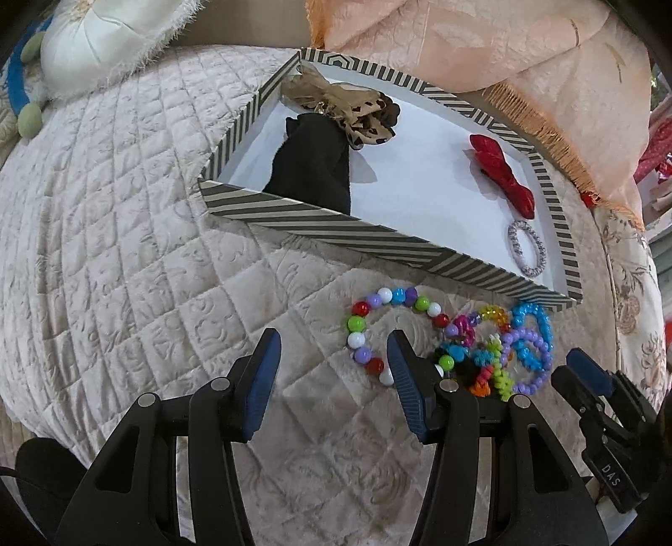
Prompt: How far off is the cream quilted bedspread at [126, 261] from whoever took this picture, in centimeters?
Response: 13.0

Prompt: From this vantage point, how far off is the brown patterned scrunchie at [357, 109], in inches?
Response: 5.8

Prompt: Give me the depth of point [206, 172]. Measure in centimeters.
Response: 12.5

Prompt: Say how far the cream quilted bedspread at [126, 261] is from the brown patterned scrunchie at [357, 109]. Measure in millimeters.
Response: 183

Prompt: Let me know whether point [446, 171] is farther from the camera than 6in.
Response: Yep.

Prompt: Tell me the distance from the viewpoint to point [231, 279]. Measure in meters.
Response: 0.142

